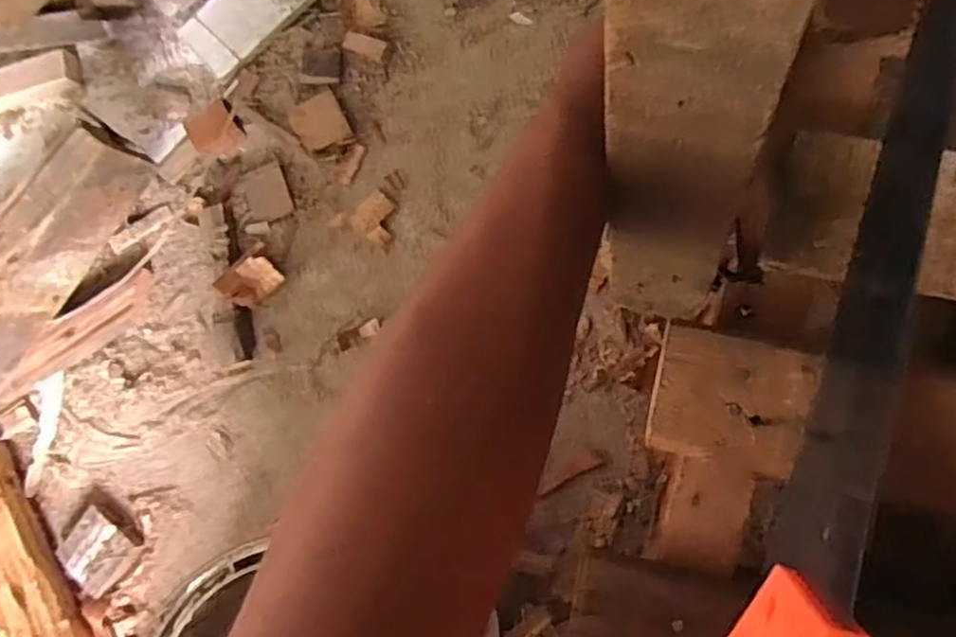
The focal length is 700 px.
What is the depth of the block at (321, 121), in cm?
53.6
